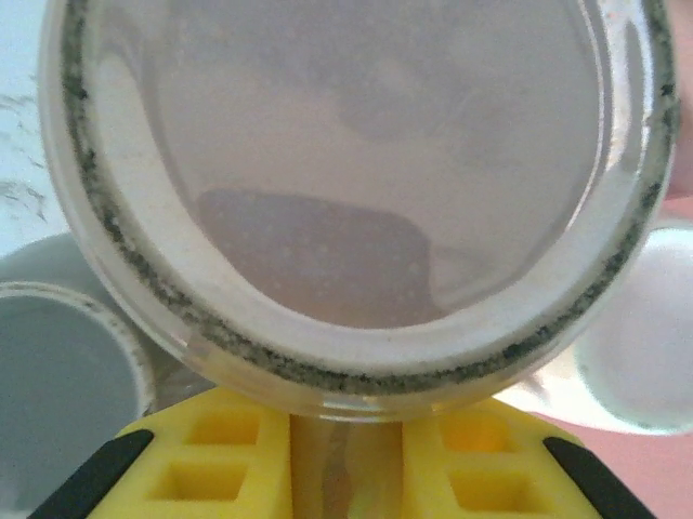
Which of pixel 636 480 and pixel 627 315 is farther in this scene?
pixel 636 480

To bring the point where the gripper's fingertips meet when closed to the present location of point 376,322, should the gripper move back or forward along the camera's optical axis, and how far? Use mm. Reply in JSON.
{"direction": "back", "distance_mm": 39}

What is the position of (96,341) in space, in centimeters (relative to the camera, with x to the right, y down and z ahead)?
(-5.1, 1.7, 8.7)

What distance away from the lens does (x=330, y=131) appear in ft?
0.17

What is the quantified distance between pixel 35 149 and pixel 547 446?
0.21 m

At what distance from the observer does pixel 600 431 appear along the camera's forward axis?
21.3cm

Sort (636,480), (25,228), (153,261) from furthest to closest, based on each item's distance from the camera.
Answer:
(636,480), (25,228), (153,261)

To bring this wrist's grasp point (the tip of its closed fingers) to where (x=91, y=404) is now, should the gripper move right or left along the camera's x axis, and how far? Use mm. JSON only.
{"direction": "left", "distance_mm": 54}

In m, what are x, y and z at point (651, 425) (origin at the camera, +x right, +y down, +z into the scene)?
(0.075, 0.041, 0.103)

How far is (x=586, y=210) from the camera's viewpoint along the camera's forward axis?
0.200 ft

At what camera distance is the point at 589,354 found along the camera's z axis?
99 mm

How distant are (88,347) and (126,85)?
61 mm

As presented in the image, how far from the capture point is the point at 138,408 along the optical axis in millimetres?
89

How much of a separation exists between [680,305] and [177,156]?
4.57 inches

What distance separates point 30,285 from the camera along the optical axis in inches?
3.42

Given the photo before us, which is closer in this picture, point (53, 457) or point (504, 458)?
point (504, 458)

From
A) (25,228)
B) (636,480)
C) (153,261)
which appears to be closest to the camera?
(153,261)

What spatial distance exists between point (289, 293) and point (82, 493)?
0.03m

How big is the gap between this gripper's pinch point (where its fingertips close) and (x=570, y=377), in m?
0.05

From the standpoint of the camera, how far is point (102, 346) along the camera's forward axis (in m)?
0.09

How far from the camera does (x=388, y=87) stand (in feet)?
0.18

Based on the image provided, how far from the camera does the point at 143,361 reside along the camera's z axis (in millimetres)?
88

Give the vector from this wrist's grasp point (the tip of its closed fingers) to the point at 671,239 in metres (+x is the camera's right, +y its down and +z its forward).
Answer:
(0.077, -0.034, 0.005)

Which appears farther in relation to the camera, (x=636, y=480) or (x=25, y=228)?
(x=636, y=480)

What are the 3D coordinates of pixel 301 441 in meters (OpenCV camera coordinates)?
(-0.007, 0.028, 0.065)

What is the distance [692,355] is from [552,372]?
36 millimetres

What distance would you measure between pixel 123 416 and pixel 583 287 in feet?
0.29
